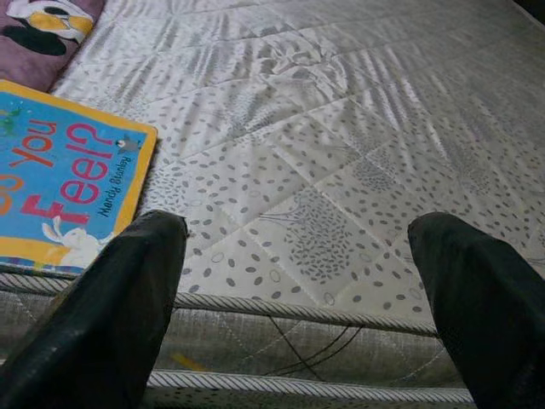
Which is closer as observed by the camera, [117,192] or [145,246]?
[145,246]

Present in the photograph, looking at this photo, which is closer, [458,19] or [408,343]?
[408,343]

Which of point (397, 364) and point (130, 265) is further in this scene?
point (397, 364)

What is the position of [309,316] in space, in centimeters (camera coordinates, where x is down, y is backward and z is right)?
(9.0, -27.4, 2.9)

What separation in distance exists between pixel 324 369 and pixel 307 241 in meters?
0.107

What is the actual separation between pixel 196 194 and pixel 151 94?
15.9 cm

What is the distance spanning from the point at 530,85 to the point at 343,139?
23.95 inches

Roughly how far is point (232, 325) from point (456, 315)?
0.207 metres

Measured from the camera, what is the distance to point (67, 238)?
0.253 m

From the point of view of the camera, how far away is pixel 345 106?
0.491 metres

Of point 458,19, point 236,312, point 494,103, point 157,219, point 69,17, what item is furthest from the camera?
point 458,19

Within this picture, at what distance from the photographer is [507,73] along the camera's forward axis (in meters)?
0.778

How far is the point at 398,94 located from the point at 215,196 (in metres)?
0.387

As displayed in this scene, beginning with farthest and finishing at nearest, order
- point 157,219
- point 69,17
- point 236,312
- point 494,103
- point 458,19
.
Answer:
point 458,19 → point 494,103 → point 69,17 → point 236,312 → point 157,219

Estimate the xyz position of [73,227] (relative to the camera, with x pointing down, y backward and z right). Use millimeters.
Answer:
(19, -260, -150)

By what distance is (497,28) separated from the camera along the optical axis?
100.6 cm

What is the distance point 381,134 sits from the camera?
0.467 meters

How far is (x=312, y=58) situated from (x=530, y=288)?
22.19 inches

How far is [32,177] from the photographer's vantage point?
0.269 m

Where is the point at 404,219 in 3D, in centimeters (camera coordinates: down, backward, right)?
(1.8, -36.9, 14.1)

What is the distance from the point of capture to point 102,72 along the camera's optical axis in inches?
15.95

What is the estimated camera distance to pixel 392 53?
2.200 ft

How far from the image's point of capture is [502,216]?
418 mm
